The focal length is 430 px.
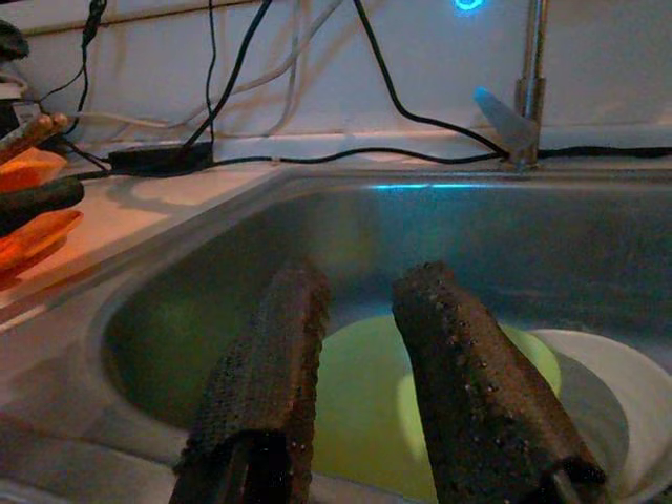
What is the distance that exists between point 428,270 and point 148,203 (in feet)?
1.337

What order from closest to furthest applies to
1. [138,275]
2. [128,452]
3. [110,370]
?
[128,452], [110,370], [138,275]

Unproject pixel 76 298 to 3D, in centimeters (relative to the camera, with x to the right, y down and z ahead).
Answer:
(-14.4, 2.8, 23.2)

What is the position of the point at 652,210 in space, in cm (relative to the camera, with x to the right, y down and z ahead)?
(28.0, -3.3, 36.7)

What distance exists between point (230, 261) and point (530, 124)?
0.303 m

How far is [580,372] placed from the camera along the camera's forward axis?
315mm

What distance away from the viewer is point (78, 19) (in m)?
0.578

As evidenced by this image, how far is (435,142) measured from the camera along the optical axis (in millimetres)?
488

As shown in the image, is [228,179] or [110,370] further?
[228,179]

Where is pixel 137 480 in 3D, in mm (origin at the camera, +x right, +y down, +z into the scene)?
(-58, 68, 121)

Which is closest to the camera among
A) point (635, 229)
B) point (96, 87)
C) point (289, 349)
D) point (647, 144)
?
point (289, 349)

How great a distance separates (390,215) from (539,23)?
0.226 metres

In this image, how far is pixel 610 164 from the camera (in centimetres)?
42.6

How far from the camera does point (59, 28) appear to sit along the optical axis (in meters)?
0.596

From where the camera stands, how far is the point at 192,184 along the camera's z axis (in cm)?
49.3

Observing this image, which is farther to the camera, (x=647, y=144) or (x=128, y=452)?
(x=647, y=144)

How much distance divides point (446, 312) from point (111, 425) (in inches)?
5.10

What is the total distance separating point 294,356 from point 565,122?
0.495 meters

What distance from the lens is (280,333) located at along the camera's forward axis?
70mm

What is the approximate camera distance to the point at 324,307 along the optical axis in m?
0.096

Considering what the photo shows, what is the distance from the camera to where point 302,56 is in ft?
1.626

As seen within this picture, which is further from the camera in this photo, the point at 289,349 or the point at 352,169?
the point at 352,169

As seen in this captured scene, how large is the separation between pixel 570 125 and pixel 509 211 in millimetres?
136
